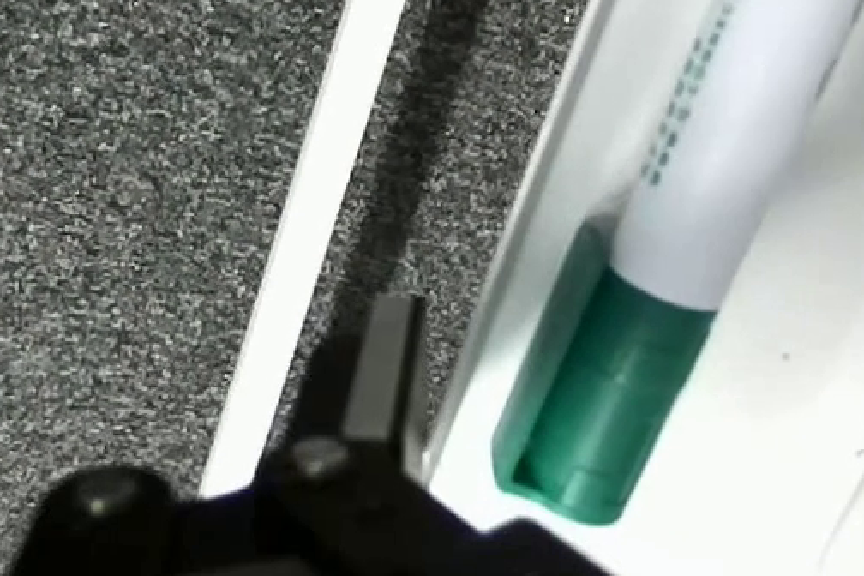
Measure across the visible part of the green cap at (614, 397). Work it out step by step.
Real span ≈ 2.0 cm
Opposite edges: (528, 359), (664, 420)
Apparent span = √((664 − 528)² + (420 − 359)²) = 149 px
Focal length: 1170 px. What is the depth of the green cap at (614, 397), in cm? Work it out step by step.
Distance = focal length × real span ÷ apparent span = 1170 × 2.0 ÷ 149 = 15.7 cm
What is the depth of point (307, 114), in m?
0.822
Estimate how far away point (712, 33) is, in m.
0.140
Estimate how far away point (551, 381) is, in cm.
15.6
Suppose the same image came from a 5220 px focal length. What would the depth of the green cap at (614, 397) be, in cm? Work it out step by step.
Distance = focal length × real span ÷ apparent span = 5220 × 2.0 ÷ 149 = 70.1 cm
